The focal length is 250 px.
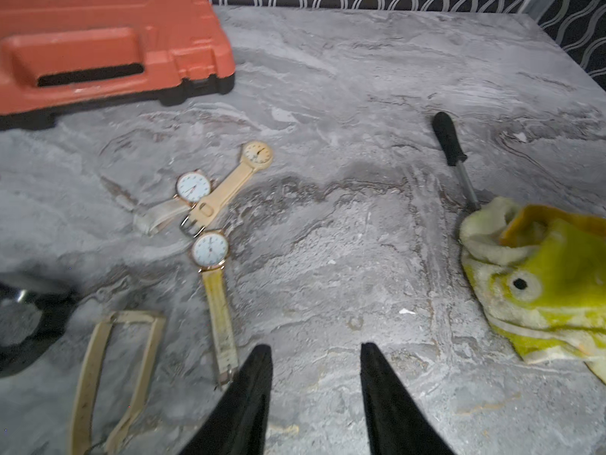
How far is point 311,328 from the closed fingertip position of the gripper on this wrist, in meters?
0.13

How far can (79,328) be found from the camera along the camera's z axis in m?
0.20

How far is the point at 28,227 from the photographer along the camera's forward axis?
22.7 centimetres

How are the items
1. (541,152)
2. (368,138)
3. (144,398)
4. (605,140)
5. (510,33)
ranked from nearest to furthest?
(144,398)
(368,138)
(541,152)
(605,140)
(510,33)

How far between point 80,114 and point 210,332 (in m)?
0.26

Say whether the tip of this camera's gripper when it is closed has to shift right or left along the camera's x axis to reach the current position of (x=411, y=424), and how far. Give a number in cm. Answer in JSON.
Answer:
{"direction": "right", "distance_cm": 1.9}

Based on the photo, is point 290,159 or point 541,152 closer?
point 290,159

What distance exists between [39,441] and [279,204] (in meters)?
0.22

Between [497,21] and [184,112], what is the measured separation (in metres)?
0.67

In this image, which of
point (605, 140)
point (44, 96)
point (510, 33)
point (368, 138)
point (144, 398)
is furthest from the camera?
point (510, 33)

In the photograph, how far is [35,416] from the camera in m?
0.18

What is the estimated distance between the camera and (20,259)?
21.7cm

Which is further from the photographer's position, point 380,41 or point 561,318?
point 380,41

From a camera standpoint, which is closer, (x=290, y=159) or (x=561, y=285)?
(x=561, y=285)

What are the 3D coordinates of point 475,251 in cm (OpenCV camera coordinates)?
(17.2, 2.2, 24.2)

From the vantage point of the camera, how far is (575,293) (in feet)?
0.64

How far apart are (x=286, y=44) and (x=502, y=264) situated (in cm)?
38.5

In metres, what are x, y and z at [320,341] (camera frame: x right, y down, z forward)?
(0.016, 0.089, 0.217)

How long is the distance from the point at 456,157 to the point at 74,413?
40.9 cm

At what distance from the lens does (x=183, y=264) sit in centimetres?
23.0

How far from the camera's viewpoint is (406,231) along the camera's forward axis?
0.27m

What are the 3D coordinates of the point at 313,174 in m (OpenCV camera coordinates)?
(0.012, -0.057, 0.284)

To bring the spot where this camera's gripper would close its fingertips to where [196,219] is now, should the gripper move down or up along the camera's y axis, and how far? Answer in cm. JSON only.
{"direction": "up", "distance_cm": 5.3}

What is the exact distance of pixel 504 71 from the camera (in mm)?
427

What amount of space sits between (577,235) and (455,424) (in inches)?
6.97

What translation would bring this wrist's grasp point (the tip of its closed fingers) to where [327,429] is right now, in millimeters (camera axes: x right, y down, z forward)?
(13, 94, 97)

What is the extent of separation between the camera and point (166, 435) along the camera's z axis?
0.18 metres
